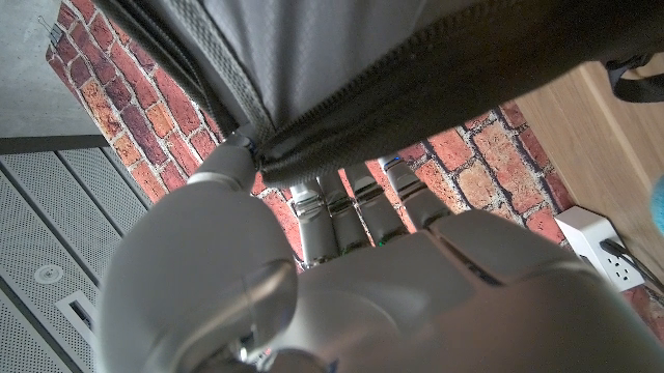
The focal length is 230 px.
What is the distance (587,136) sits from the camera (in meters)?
0.35

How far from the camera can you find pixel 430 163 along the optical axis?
1.621 feet

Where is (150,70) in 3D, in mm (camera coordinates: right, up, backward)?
(-481, 304, -630)

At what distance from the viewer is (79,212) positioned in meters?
1.08

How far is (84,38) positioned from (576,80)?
1.13 metres

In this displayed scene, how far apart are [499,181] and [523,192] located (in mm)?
54

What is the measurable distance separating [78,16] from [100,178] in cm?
85.9

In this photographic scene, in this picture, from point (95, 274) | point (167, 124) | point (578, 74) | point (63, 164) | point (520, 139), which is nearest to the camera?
point (578, 74)

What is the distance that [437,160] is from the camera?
0.49m

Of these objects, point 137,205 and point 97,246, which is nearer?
point 97,246

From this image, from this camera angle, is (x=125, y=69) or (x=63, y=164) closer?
(x=125, y=69)

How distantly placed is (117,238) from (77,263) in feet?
0.58

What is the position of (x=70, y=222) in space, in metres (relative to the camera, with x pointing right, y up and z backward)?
(-1.158, -0.126, -1.041)

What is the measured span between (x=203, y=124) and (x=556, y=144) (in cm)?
77.5

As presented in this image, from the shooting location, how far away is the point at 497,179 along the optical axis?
0.48 metres

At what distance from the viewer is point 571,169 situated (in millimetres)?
424

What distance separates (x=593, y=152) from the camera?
0.35 m

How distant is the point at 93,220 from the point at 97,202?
98 millimetres

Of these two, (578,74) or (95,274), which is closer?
(578,74)

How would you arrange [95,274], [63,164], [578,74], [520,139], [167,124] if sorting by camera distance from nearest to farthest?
[578,74] → [520,139] → [167,124] → [95,274] → [63,164]

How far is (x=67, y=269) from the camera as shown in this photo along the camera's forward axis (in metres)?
0.96

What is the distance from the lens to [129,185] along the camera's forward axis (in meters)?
1.33

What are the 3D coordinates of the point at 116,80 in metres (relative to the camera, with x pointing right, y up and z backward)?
(-0.604, 0.295, -0.662)
